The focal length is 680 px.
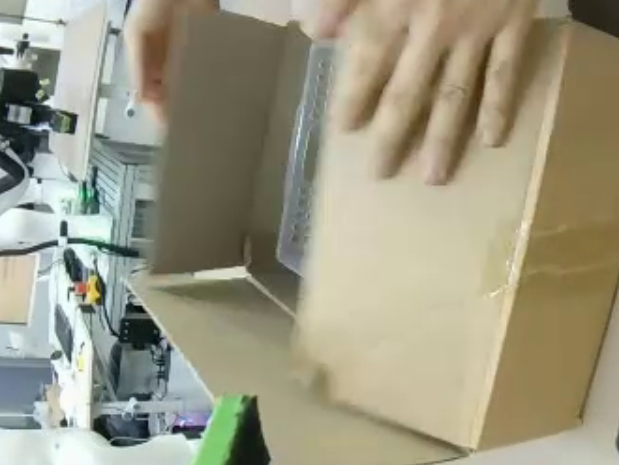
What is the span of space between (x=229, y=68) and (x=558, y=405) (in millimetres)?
404

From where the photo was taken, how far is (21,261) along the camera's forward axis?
2.962 meters

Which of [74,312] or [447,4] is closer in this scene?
[447,4]

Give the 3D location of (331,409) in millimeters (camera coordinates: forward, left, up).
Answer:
(405, -11, -108)

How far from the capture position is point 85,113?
7.136 ft

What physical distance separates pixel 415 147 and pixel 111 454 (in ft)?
2.228

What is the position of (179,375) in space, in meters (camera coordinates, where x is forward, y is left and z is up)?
(2.498, 0.498, -0.536)

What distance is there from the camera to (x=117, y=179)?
2.251 meters

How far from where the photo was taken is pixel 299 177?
605 mm

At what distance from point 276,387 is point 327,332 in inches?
1.94

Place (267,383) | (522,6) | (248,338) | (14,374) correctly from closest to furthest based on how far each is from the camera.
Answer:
(522,6), (267,383), (248,338), (14,374)

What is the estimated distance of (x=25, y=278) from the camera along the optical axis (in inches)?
117.46

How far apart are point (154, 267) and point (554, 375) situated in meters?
0.381

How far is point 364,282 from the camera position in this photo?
39.9 cm

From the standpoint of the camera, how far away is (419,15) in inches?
12.76

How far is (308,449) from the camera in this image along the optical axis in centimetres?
35.5

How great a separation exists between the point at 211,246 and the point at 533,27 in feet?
1.322

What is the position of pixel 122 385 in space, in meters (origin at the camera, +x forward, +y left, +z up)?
(2.547, 0.737, -0.590)

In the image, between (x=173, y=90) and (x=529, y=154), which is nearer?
(x=529, y=154)

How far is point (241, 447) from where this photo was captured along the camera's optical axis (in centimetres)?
13.2

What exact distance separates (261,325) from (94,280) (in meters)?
1.837

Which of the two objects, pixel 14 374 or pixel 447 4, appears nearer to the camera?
pixel 447 4

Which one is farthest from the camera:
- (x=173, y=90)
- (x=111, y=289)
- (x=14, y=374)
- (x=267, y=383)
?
(x=14, y=374)
